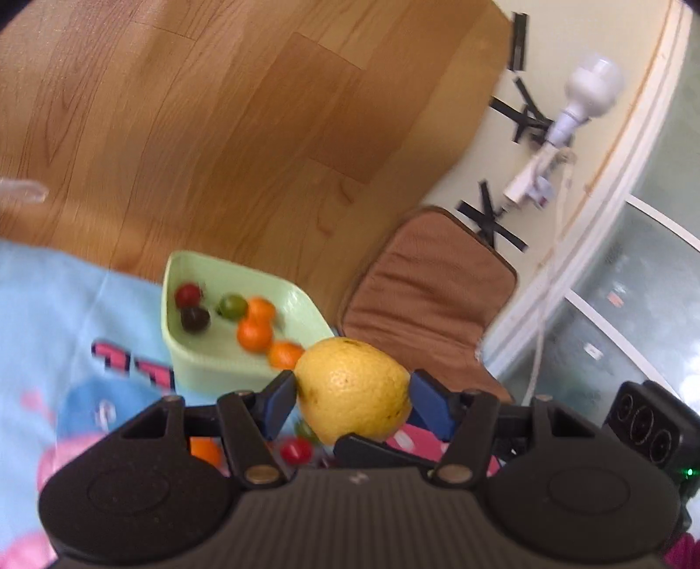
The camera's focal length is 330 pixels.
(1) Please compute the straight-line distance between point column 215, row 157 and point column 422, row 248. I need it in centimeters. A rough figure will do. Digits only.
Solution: 31
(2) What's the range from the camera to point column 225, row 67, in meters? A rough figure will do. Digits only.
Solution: 0.24
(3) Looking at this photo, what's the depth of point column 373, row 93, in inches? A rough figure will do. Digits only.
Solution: 12
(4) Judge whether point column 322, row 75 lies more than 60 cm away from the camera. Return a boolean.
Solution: False
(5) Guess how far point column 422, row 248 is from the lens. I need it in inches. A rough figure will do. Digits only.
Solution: 19
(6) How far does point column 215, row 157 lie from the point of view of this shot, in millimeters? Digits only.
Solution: 306
